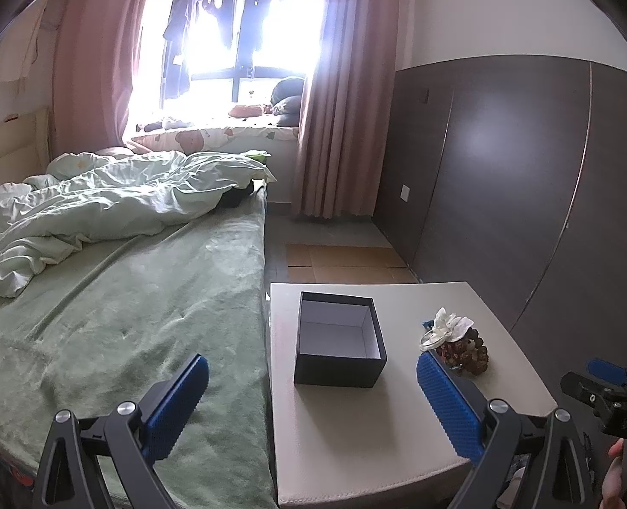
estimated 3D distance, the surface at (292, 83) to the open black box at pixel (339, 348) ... 195.2 cm.
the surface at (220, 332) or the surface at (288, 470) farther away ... The surface at (220, 332).
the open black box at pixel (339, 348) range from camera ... 35.3 cm.
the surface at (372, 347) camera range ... 32.0 cm.
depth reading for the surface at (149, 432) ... 5.2 cm.
